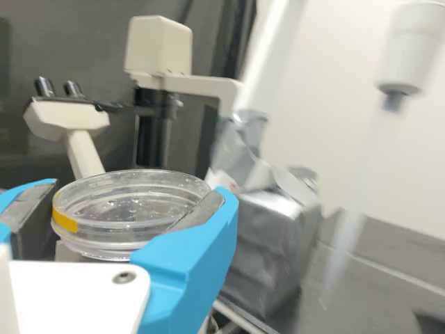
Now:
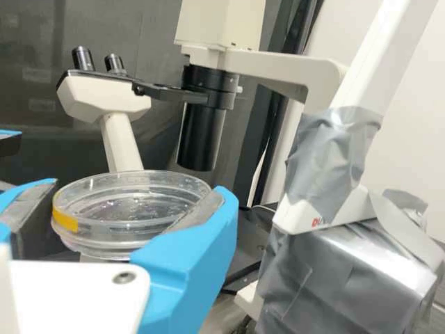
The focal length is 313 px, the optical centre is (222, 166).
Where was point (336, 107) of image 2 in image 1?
[235, 109]
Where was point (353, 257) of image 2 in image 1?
[255, 204]
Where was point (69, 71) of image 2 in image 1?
[34, 98]
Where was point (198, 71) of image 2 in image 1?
[145, 92]
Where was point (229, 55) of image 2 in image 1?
[167, 79]
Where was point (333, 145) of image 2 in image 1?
[236, 134]
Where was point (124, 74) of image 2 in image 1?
[82, 97]
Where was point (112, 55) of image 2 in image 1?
[70, 82]
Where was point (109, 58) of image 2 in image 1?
[67, 85]
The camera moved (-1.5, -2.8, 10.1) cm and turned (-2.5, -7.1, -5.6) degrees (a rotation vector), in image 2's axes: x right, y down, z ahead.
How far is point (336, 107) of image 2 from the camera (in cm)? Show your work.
Match in image 1: (235, 109)
Lens distortion: small
With the camera's turn undone = (235, 109) rotated by (2.5, 7.1, 5.6) degrees = (281, 97)
Parallax in x = 281 - 336 = -55 px
Pixels from centre = 281 - 222 = 59 px
Depth = (focal length * move right - pixels from centre * move ahead) / parallax = (313 * (-1.5) - 59 * 10.1) / (-55) = (-469.5 - 595.9) / (-55) = -1065.4 / (-55) = 19.4 cm
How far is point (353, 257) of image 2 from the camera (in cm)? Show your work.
Match in image 1: (255, 204)
Lens distortion: small
With the camera's turn undone = (255, 204) rotated by (2.5, 7.1, 5.6) degrees = (291, 196)
Parallax in x = 291 - 353 = -62 px
Pixels from centre = 291 - 222 = 69 px
Depth = (focal length * move right - pixels from centre * move ahead) / parallax = (313 * (-1.5) - 69 * 10.1) / (-62) = (-469.5 - 696.9) / (-62) = -1166.4 / (-62) = 18.8 cm
